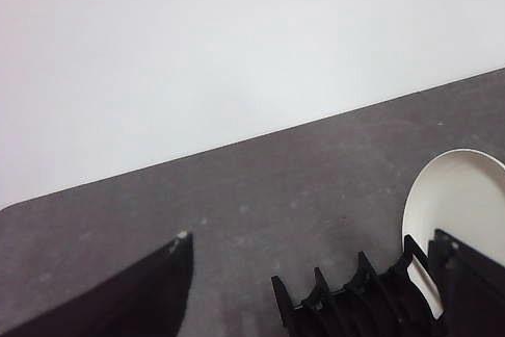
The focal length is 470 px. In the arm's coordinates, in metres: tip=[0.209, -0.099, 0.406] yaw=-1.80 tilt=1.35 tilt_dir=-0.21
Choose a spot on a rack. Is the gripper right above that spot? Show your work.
Rack: pixel (367, 328)
Spot straight below the gripper: below the image
Error right in the image ≈ 0.022 m
Error up in the image ≈ 0.246 m
Image right, in the arm's axes = (cos(yaw), sin(yaw)) = (cos(-1.80), sin(-1.80)) = (-0.227, -0.974)
Image up, in the arm's axes = (-sin(yaw), cos(yaw)) = (0.974, -0.227)
Move = error right × image right + error up × image up = 0.022 × (-0.227, -0.974) + 0.246 × (0.974, -0.227) = (0.235, -0.077) m
Target = tip + move = (0.209, -0.099) + (0.235, -0.077) = (0.444, -0.176) m
Length of the move = √(0.235² + (-0.077)²) = 0.247 m
Lined up (within 0.02 m)? 0.247 ≥ 0.02, so no
